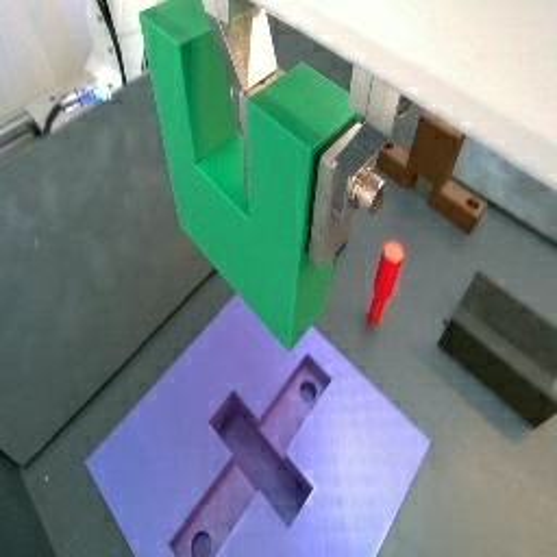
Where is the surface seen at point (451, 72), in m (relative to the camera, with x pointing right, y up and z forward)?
(0.035, 0.030, 0.065)

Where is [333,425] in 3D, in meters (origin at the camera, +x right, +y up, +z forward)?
(0.060, -0.104, 0.328)

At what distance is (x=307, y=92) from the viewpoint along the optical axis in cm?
13.1

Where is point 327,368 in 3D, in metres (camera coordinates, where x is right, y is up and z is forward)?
(0.058, -0.069, 0.355)

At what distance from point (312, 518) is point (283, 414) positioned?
0.273 ft

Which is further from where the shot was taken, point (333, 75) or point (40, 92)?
point (40, 92)

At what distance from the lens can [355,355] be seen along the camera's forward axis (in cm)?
42.1

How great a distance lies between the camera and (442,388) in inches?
15.73

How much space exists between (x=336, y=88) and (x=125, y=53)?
1.628ft

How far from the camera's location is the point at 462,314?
440 millimetres

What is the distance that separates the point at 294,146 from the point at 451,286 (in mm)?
426

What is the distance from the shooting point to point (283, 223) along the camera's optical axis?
0.14 meters

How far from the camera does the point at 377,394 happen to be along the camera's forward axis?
0.34m

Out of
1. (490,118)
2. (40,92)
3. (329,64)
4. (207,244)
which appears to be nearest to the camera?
(490,118)

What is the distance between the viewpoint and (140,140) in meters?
0.42

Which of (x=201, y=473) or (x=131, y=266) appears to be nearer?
(x=201, y=473)

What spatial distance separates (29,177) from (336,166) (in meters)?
0.37

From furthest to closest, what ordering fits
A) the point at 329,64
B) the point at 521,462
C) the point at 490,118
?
the point at 329,64
the point at 521,462
the point at 490,118

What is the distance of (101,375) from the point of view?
1.304ft

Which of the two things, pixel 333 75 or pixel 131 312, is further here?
pixel 333 75

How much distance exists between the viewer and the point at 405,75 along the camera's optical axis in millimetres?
71

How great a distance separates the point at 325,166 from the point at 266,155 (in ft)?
0.09

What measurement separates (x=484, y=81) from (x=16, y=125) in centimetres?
87.5
